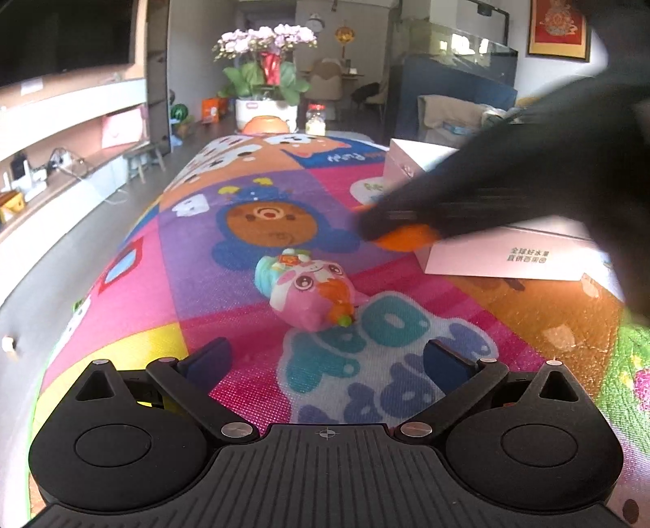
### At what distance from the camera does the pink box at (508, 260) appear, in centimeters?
22.8 cm

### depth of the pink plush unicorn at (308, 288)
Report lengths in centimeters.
16.0 cm

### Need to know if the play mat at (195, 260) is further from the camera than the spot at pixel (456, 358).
yes

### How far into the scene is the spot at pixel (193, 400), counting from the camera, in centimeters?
7.0 cm

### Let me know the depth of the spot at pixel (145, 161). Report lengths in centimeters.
190.1 cm

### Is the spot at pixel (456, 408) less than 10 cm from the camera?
yes

